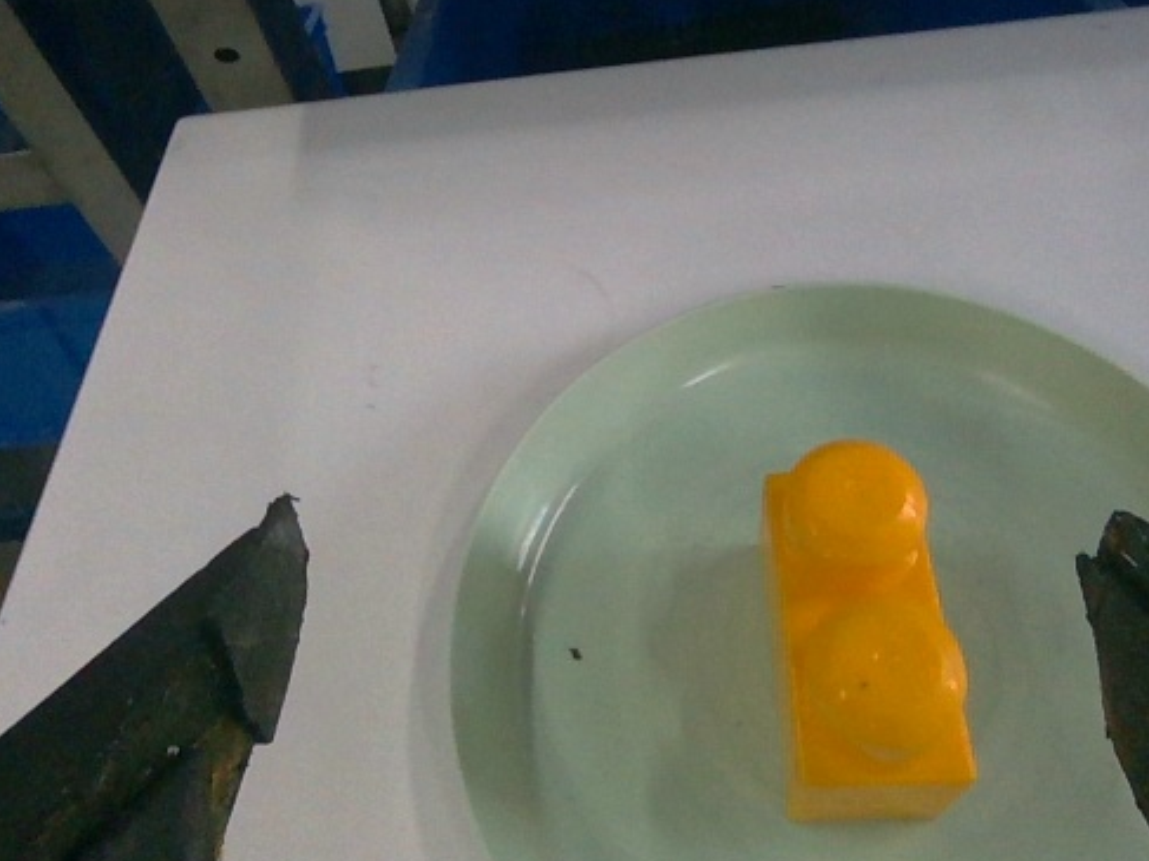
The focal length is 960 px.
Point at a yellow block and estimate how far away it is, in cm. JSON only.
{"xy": [874, 668], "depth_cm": 15.6}
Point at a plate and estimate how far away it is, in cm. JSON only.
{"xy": [616, 723], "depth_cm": 20.8}
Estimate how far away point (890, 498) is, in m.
0.171
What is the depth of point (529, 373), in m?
0.274
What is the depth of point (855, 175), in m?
0.310
